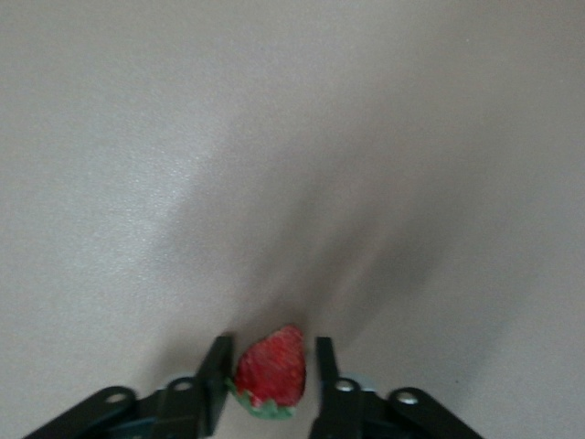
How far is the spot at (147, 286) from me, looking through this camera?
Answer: 15.1 centimetres.
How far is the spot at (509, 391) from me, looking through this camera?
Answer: 17.5 centimetres.
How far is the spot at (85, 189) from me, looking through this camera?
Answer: 14.7 centimetres.
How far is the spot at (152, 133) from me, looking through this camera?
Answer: 15.0 centimetres.
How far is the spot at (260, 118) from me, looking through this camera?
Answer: 15.5 centimetres.
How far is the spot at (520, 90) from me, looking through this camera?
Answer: 17.0 centimetres.
